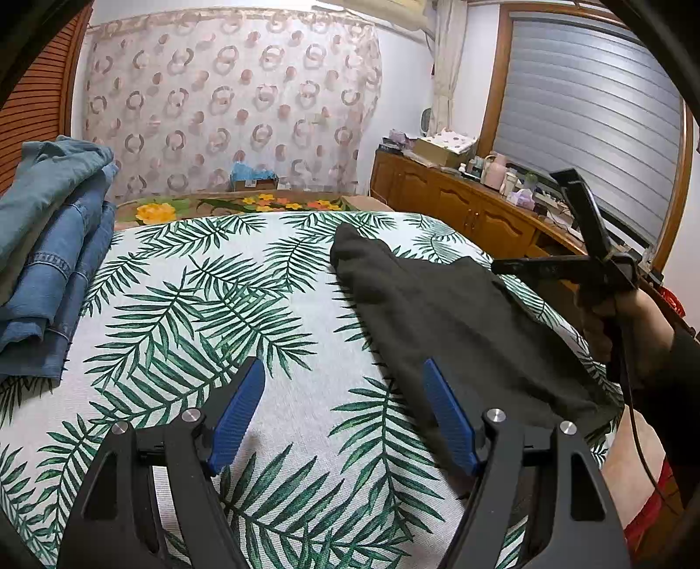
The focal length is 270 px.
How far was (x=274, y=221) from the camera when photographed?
341 millimetres

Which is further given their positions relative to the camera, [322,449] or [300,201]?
[300,201]

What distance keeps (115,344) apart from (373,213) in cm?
38.9

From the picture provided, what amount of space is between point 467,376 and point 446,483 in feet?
0.264

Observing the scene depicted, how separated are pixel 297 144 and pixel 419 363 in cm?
199.9

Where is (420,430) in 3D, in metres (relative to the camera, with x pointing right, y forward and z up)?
(0.046, 0.145, -0.082)

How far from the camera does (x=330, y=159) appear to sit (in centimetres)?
189.6

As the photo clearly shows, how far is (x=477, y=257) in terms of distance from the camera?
379 mm

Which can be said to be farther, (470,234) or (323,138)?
(323,138)

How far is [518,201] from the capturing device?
1.155 m

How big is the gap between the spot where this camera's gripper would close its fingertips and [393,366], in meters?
0.055

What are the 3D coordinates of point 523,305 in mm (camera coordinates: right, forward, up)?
(217, 274, -13)

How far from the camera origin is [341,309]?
8.91 inches

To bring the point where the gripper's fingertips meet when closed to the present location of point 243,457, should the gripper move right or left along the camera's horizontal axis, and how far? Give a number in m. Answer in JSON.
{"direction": "left", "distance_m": 0.051}

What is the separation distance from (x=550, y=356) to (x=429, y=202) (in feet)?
5.287

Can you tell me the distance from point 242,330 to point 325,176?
2.016m

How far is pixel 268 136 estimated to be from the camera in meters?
1.644

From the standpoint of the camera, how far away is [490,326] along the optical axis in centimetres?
21.8

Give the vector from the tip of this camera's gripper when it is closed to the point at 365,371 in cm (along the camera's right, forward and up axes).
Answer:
(1.5, 4.7, -1.7)

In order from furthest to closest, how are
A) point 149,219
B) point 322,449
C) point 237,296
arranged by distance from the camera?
point 149,219 > point 237,296 > point 322,449

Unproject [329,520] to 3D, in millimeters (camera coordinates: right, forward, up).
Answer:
(-7, 96, -107)

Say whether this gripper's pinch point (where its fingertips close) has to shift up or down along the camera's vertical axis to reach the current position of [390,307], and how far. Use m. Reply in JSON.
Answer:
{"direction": "up", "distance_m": 0.026}

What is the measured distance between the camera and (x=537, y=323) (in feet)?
0.783

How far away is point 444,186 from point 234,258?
5.133 feet

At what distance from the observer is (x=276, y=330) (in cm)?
19.3

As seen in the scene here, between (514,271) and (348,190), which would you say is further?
(348,190)

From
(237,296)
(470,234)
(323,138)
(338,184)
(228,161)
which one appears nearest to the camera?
(237,296)
